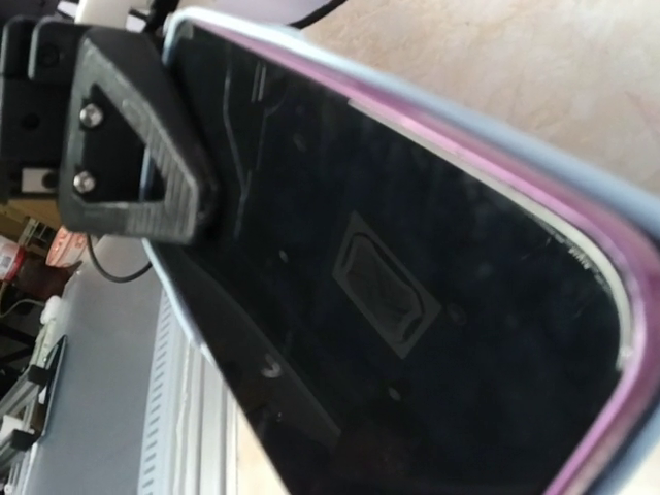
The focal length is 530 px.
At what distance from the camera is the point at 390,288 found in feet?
0.231

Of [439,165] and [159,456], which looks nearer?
[439,165]

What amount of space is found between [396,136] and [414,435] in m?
0.040

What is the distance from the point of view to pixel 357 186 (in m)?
0.077

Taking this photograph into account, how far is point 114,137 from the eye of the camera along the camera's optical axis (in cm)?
15.1

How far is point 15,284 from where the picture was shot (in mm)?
882

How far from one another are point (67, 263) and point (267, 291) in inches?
33.83

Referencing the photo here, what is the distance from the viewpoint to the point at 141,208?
0.430ft

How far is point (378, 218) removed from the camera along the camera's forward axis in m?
0.073

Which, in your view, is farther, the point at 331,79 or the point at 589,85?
the point at 589,85

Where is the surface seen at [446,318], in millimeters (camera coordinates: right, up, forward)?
(14, -8, 62)

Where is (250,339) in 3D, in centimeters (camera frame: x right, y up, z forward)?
(-1.5, -1.9, 10.5)

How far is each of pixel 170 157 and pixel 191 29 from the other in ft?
0.121

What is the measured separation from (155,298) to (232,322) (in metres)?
0.459

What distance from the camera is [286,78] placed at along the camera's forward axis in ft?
0.308

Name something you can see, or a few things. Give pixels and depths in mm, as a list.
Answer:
- purple phone (392, 309): 70 mm

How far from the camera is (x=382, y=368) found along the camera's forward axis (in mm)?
71

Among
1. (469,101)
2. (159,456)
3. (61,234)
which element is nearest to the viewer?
(469,101)
